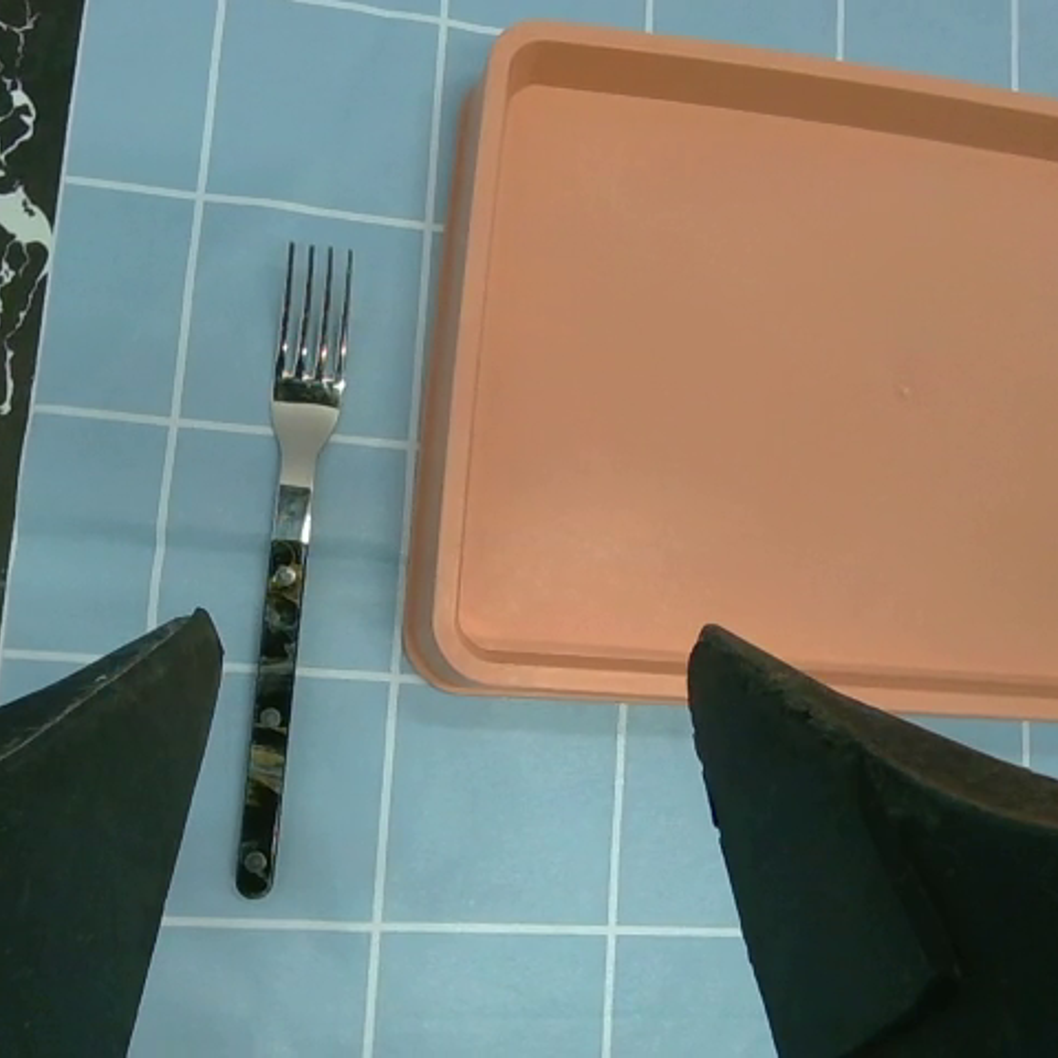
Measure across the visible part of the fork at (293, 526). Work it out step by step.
Actual size ≈ 19.6 cm
Opposite edges: (255, 898), (316, 315)
Size in the image = sqrt((316 - 255)^2 + (898 - 315)^2) = 586 px
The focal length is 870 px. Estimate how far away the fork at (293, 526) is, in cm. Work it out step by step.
Depth = focal length * actual size / size in the image = 870 * 19.6 / 586 = 29.1 cm
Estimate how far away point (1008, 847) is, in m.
0.063
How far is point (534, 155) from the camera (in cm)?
30.9
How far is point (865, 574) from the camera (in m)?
0.310
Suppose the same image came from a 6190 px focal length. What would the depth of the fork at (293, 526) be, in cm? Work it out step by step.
Depth = focal length * actual size / size in the image = 6190 * 19.6 / 586 = 207.0 cm
